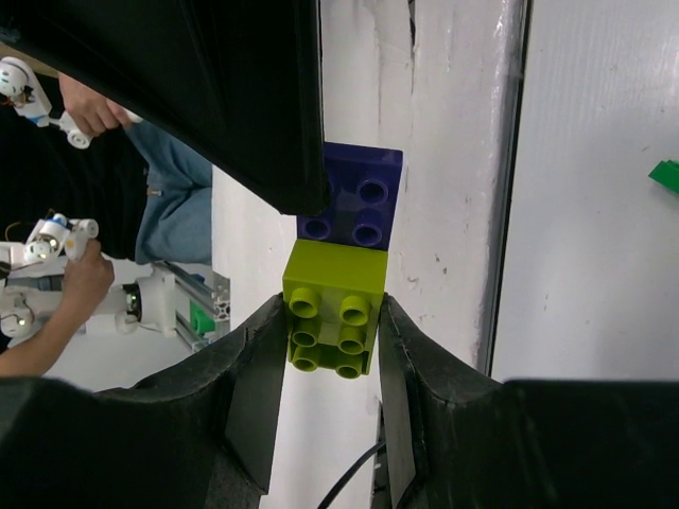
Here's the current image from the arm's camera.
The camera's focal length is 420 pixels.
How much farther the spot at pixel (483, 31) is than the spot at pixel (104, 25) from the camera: 0.211 m.
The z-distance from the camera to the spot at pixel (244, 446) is 0.085 m.
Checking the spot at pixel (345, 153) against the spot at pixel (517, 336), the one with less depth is the spot at pixel (345, 153).
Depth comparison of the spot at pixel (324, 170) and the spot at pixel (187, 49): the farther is the spot at pixel (324, 170).
